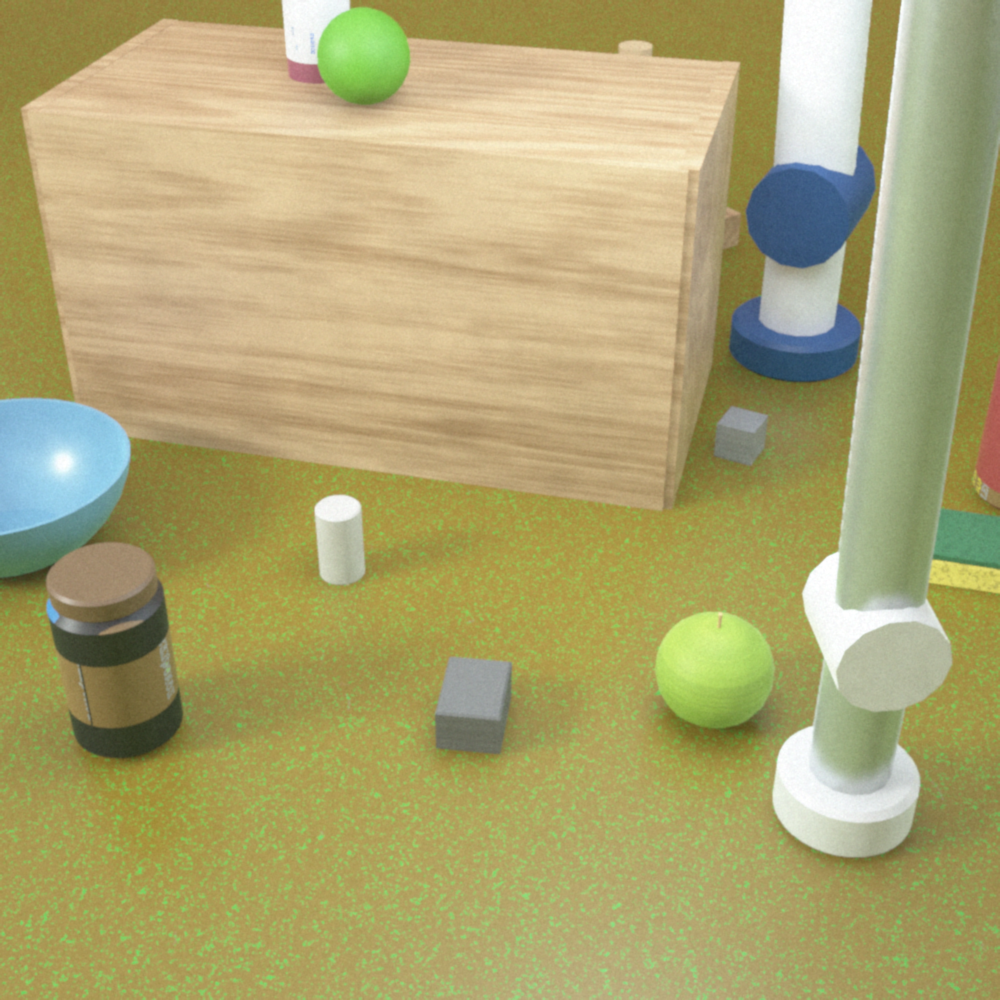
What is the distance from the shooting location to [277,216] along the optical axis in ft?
3.410

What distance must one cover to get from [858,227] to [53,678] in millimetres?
987

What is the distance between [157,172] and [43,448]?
8.99 inches

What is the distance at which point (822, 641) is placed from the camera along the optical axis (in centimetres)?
75.7

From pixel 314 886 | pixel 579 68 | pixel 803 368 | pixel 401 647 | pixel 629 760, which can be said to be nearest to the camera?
pixel 314 886

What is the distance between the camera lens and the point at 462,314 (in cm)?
104.6

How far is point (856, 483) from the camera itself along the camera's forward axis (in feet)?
2.309

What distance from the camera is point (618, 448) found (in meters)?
1.074

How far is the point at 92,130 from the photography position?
1038 mm

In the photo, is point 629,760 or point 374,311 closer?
point 629,760

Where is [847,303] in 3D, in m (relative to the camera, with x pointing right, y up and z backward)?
(0.332, 0.188, -1.389)

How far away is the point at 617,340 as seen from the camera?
3.367 feet

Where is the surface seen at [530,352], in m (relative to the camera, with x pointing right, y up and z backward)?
(0.022, 0.106, -1.049)

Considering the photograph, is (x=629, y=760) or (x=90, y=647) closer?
(x=90, y=647)

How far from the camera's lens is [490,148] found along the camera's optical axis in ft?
3.222

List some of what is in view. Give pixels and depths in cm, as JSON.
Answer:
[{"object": "block", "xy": [473, 705], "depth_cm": 86.9}, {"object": "cylinder", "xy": [340, 539], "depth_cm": 99.4}]

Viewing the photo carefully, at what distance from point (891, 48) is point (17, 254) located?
1267 mm

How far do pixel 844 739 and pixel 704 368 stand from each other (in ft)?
1.619
